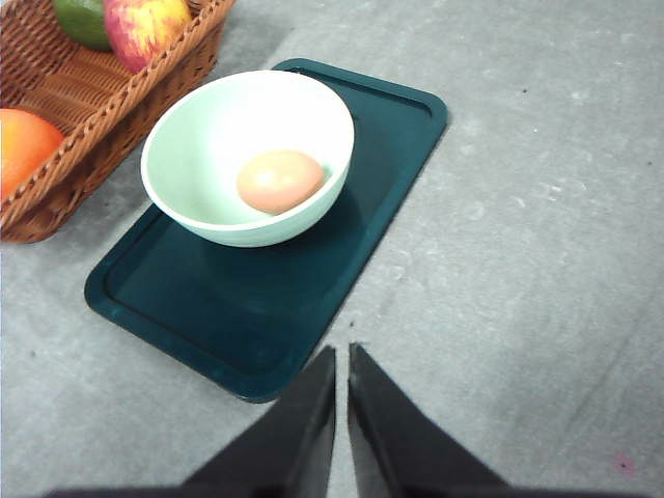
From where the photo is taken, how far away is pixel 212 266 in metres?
0.320

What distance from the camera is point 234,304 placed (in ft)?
0.994

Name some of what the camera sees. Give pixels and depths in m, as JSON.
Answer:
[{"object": "egg", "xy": [279, 180], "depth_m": 0.299}]

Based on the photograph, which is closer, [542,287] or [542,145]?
[542,287]

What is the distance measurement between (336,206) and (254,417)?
150 mm

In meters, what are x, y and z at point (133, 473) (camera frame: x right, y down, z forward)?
(-0.114, 0.124, 0.259)

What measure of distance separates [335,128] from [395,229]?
0.261 feet

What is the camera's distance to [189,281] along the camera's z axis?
12.43 inches

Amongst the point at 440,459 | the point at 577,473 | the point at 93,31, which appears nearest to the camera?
the point at 440,459

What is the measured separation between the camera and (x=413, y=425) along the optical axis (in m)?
0.083

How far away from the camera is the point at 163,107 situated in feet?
1.281

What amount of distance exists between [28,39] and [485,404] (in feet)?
1.548

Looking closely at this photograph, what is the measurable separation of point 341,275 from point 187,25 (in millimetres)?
233

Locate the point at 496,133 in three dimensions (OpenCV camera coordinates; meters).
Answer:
(0.119, -0.087, 0.359)

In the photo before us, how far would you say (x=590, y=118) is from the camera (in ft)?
1.170

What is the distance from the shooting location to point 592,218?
0.313 m

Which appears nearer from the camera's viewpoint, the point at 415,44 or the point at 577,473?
the point at 577,473

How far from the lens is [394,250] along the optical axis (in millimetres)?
315
